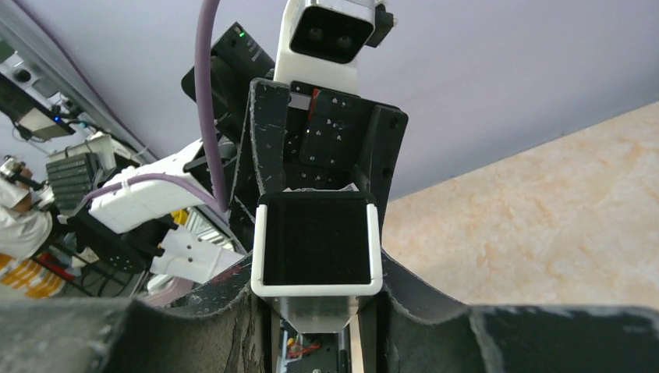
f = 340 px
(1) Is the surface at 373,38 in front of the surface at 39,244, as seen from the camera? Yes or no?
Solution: yes
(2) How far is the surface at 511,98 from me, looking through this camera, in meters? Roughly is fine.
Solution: 0.67 m
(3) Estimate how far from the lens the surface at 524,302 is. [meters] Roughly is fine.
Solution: 0.49 m
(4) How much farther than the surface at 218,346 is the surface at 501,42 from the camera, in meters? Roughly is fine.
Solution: 0.54 m
